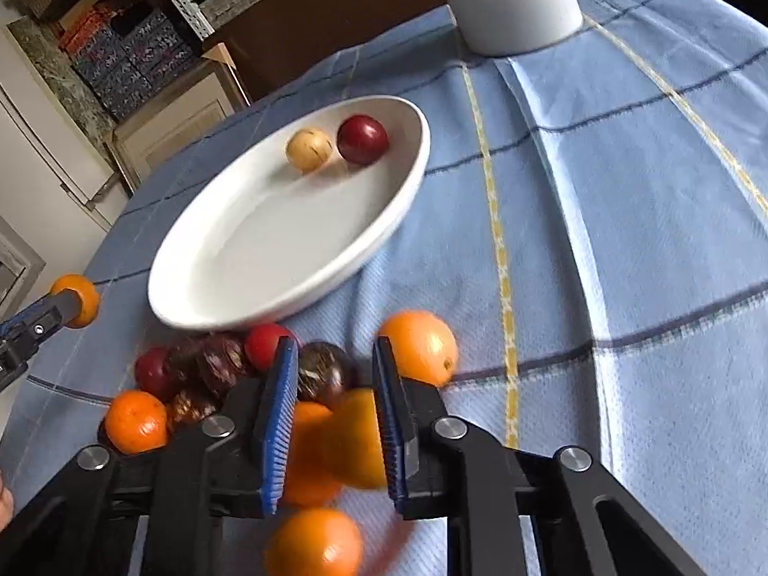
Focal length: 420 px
* **the red fruit located at [360, 136]_width:** 41 millimetres
* **the red fruit located at [360, 136] vs the soft blue checked cloth closest:** the soft blue checked cloth
* **the white plate depth estimate:** 333 millimetres
